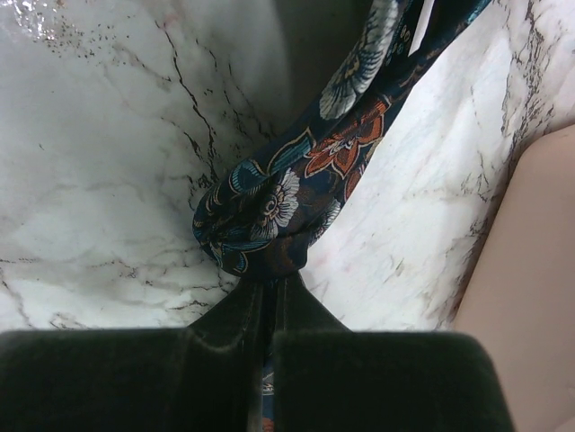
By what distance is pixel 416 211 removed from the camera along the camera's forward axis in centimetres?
17.0

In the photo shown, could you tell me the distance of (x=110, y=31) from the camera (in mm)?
81

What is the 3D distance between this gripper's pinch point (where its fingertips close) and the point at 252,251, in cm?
4.1

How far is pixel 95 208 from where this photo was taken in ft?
0.353

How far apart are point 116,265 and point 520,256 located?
0.615 feet

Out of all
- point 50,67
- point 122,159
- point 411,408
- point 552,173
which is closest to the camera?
point 411,408

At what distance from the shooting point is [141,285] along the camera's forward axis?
0.444 feet

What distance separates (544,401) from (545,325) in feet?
0.158

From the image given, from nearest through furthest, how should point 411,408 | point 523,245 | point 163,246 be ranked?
point 411,408
point 163,246
point 523,245

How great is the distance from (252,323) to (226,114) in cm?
6.0

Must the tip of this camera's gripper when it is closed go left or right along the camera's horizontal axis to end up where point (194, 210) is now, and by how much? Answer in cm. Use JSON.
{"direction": "left", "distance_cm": 2.7}

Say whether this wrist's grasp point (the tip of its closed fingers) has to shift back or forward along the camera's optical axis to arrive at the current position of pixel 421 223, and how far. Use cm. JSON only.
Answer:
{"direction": "forward", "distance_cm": 3.0}

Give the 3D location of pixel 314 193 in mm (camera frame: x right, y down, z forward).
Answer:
(8, -8, 108)

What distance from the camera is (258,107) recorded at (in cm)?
10.6

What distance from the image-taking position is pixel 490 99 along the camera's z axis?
0.458 ft

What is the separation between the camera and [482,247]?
0.727 ft

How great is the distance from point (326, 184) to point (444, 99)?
6.2cm

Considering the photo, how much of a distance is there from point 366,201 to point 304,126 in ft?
0.217

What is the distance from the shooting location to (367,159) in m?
0.112

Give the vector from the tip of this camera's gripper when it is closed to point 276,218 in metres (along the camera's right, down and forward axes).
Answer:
(0.002, -0.020, -0.043)

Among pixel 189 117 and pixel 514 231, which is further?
pixel 514 231

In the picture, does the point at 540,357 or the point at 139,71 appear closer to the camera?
the point at 139,71

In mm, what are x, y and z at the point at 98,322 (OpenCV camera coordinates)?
(-76, 42, 140)

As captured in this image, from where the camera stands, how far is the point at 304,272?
0.168 meters

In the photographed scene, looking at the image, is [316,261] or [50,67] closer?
[50,67]

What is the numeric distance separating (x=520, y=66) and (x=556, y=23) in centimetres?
1.6

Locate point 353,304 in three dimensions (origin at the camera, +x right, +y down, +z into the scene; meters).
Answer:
(0.037, 0.051, 0.206)
